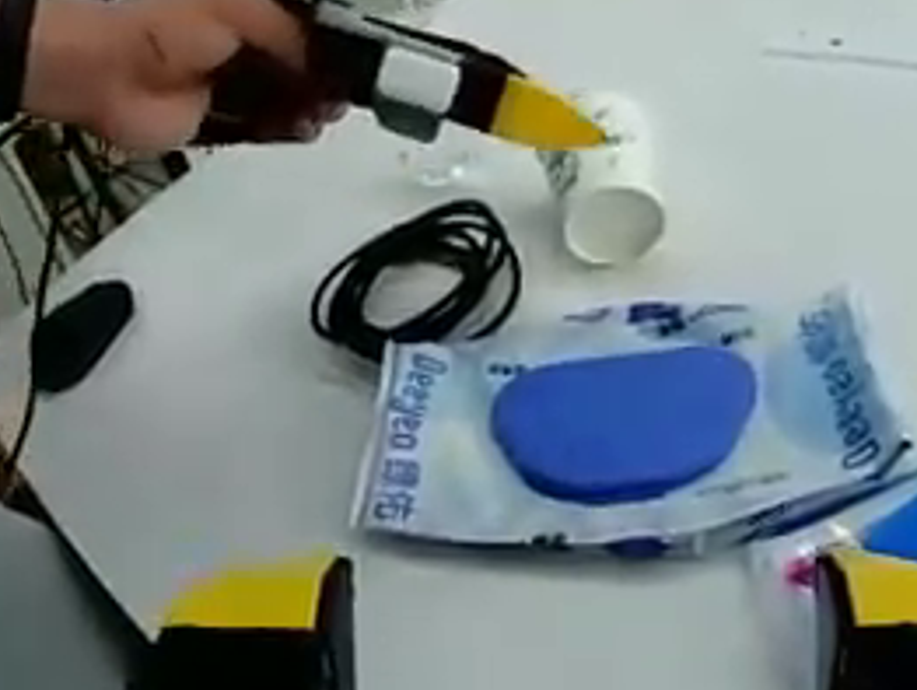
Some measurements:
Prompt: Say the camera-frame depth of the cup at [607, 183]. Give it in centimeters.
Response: 36 centimeters

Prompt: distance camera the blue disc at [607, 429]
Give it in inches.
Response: 11 inches

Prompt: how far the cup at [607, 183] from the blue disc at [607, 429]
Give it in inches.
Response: 5 inches

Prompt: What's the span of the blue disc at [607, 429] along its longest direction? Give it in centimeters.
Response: 10 centimeters

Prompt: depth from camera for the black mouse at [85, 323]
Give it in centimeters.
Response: 43 centimeters

